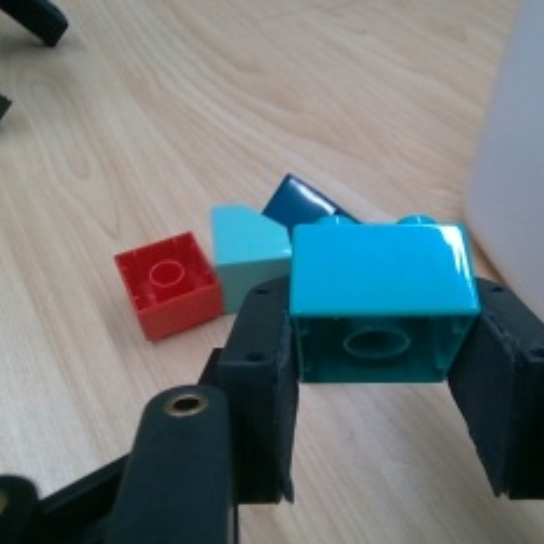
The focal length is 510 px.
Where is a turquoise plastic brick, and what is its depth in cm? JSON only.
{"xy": [384, 293], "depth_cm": 8.7}
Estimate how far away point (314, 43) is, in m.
0.36
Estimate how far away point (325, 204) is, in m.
0.21
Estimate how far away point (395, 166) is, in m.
0.28
